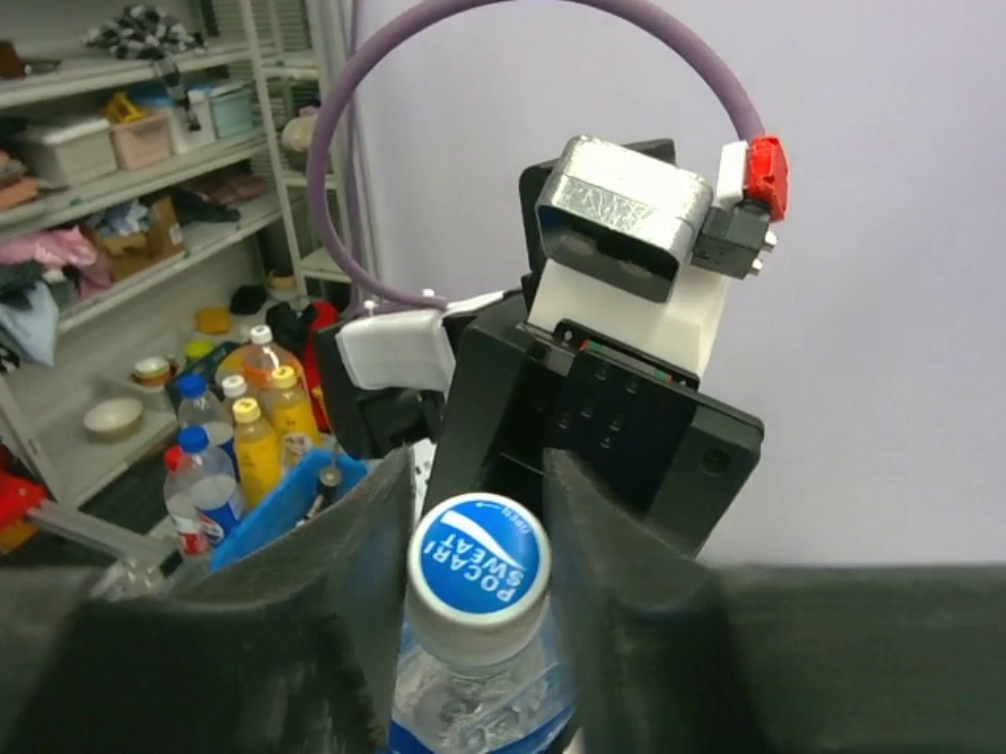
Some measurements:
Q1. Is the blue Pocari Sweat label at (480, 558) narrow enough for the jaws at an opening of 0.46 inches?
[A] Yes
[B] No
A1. B

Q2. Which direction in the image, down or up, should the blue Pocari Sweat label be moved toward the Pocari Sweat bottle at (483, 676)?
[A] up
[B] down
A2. B

